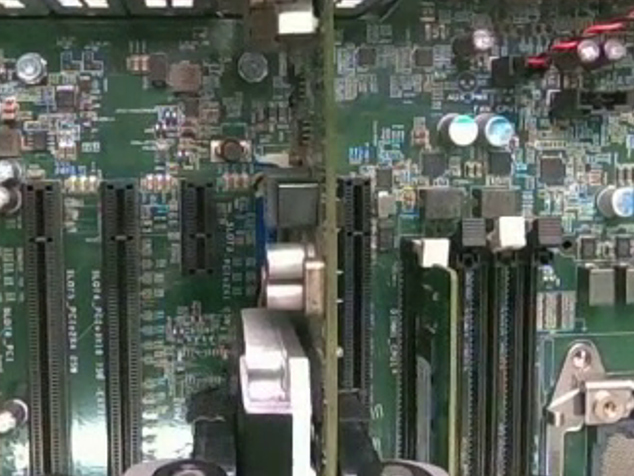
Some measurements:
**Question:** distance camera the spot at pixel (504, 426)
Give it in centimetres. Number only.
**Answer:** 23

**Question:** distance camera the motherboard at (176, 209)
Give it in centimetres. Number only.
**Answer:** 20

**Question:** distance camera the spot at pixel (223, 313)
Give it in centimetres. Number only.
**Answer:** 21

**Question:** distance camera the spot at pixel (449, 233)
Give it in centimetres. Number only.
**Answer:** 22

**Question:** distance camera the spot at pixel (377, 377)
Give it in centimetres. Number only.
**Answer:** 22

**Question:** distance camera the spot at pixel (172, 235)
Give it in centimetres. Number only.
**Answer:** 20

